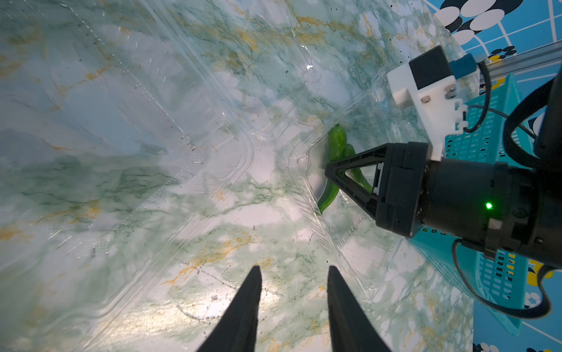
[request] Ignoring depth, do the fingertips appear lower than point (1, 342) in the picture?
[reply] no
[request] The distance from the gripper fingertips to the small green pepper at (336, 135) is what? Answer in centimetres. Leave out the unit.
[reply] 17.9
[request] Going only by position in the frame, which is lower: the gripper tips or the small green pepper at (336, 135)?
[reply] the gripper tips
